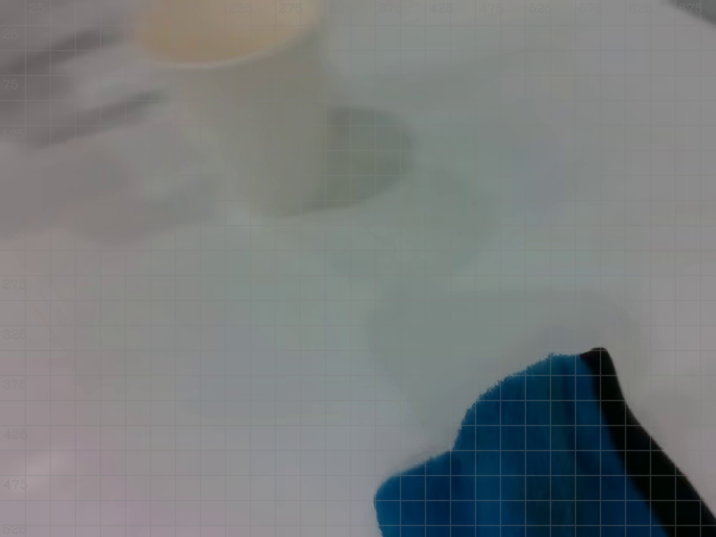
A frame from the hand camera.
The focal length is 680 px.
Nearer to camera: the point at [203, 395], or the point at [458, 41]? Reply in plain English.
For the point at [203, 395] versus the point at [458, 41], closer to the camera is the point at [203, 395].
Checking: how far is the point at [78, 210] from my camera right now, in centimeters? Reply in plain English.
The z-distance from the camera to the point at [78, 210] is 32.0 centimetres.
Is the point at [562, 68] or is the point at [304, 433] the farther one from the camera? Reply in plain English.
When the point at [562, 68] and the point at [304, 433] are compared by camera distance, the farther is the point at [562, 68].
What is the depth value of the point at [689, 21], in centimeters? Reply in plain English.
The point at [689, 21] has a depth from the camera of 36.9 centimetres.
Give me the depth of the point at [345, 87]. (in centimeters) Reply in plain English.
From where the picture was taken, the point at [345, 87] is about 36.3 centimetres away.
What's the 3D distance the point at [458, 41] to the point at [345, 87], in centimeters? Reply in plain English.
The actual distance between the point at [458, 41] and the point at [345, 87] is close to 7.0 centimetres.
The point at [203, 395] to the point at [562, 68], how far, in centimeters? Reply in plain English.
From the point at [203, 395] to the point at [562, 68] it is 24.4 centimetres.
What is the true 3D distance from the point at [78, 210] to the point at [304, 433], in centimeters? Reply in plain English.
The point at [78, 210] and the point at [304, 433] sit about 16.1 centimetres from each other.
